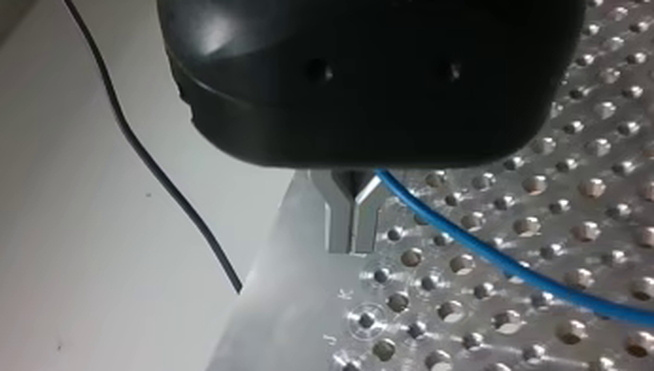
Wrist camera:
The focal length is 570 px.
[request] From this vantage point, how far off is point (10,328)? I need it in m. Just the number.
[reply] 1.26
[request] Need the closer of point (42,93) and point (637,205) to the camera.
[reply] point (637,205)
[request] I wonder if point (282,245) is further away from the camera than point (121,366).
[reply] no
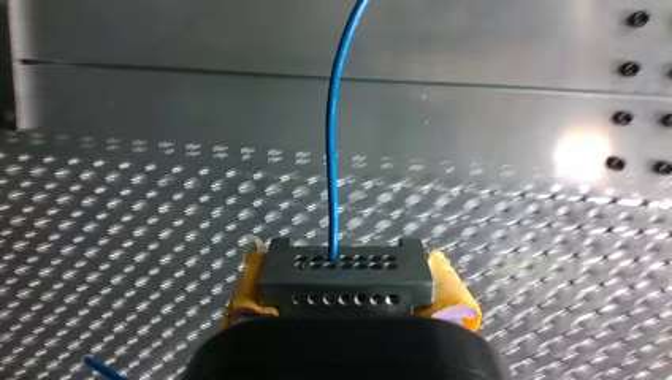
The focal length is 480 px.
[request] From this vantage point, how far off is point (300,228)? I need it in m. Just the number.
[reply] 0.35
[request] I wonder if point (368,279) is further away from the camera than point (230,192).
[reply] no
